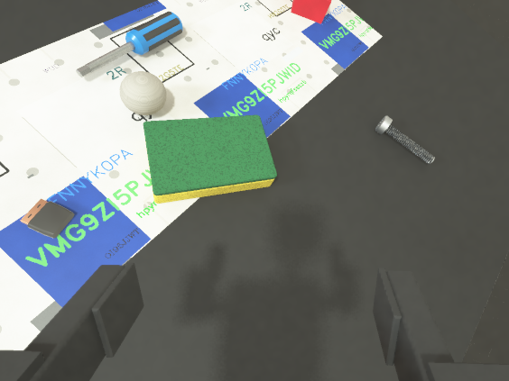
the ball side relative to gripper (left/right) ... left
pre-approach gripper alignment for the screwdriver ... 0.148 meters to the left and 0.081 meters up
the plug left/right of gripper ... left
